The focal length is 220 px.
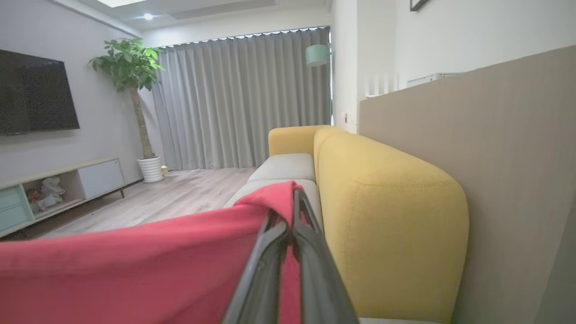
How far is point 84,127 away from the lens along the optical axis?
99.32 inches

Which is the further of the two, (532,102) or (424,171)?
(424,171)

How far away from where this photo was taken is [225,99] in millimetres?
3649

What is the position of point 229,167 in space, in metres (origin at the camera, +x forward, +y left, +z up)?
(3.967, 1.052, 0.232)

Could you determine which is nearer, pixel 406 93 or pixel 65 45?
pixel 406 93

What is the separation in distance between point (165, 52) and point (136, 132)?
1410 millimetres

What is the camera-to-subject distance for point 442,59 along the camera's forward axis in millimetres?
1013

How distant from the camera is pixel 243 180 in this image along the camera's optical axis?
3058mm

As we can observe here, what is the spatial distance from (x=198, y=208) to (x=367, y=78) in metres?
1.882

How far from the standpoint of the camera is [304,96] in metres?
3.557

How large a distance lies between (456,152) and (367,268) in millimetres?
380

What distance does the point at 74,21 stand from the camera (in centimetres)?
239.9

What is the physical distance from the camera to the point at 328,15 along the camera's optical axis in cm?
323.3

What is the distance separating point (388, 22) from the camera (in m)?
1.520

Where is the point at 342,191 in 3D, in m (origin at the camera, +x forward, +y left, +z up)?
(0.581, -0.142, -0.028)

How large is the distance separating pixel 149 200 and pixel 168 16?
269.6 cm

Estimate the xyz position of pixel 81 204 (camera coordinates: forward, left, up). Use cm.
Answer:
(247.7, 238.9, -28.6)

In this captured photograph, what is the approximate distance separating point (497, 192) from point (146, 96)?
4389 millimetres

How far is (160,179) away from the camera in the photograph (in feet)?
11.102

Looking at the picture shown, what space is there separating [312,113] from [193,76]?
2.049 metres

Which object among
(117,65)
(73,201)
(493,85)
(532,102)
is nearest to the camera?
(532,102)

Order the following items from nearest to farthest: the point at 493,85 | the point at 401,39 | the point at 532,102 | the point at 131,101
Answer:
the point at 532,102
the point at 493,85
the point at 401,39
the point at 131,101

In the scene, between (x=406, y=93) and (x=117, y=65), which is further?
(x=117, y=65)
